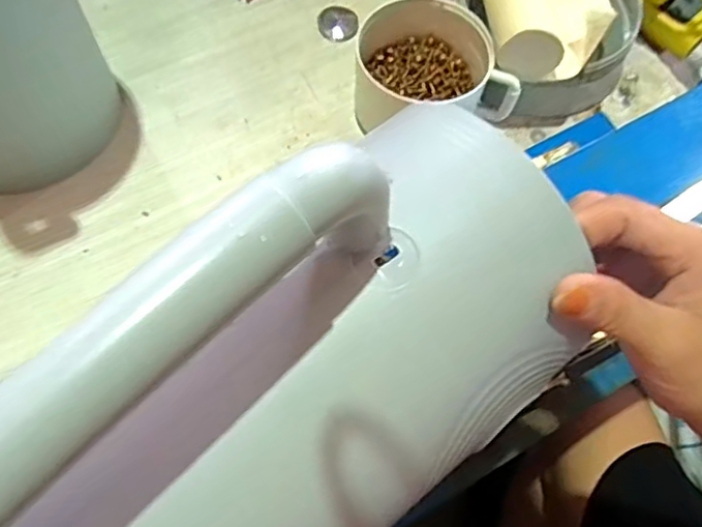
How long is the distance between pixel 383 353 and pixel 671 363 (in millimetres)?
121

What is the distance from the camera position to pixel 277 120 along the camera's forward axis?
0.567m

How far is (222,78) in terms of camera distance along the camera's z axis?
0.587m

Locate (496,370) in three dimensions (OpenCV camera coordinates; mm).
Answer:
(61, 45, 264)

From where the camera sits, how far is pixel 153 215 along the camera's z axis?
518 mm

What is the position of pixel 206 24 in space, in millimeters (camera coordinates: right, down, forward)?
(-140, -230, 609)

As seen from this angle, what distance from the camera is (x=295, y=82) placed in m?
0.584

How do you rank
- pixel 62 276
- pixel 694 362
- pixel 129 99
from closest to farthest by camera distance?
pixel 694 362, pixel 62 276, pixel 129 99

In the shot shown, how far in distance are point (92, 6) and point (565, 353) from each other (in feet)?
1.800

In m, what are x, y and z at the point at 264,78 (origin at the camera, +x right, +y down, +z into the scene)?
(-0.081, -0.172, 0.587)

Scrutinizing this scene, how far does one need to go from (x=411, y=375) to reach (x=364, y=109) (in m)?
0.370

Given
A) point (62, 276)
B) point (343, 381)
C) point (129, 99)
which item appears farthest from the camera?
point (129, 99)

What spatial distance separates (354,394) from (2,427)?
11.4 cm

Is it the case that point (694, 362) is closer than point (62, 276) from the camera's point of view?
Yes

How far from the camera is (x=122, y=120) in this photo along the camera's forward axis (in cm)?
55.9

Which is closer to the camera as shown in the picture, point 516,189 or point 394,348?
point 394,348

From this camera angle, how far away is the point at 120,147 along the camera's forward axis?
549mm

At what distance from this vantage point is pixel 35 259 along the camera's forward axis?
0.502 m

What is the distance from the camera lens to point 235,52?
598 millimetres

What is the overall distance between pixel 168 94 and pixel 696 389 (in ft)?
1.589

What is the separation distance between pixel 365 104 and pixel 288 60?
0.093 m

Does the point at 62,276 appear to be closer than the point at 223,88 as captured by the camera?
Yes

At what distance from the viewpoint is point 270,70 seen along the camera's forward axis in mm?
591
